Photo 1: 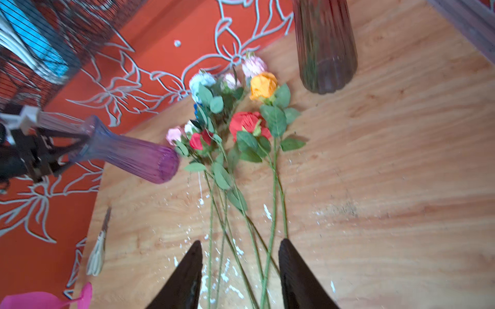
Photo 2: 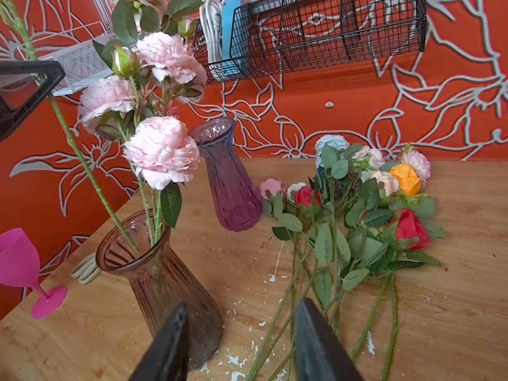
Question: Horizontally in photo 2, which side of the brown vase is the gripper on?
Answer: right

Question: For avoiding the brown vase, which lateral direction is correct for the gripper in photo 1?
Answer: left

